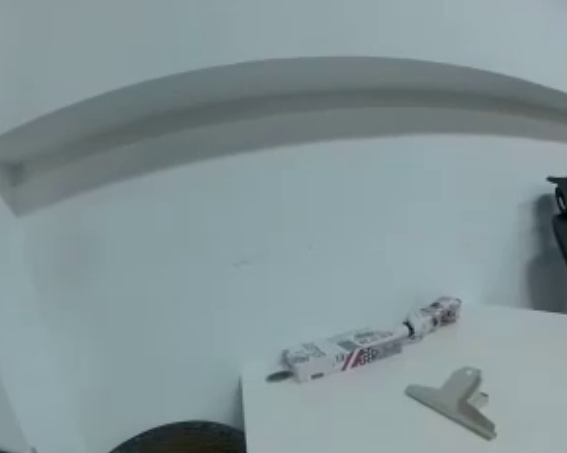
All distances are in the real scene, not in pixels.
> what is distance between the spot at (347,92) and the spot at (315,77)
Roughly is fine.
The spot at (315,77) lies at a distance from the spot at (347,92) of about 6 inches.
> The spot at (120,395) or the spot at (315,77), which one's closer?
The nearer to the camera, of the spot at (315,77) and the spot at (120,395), is the spot at (120,395).
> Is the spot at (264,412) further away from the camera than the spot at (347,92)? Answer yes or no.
No
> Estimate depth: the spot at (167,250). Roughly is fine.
The range from the camera to the spot at (167,250) is 29 inches.
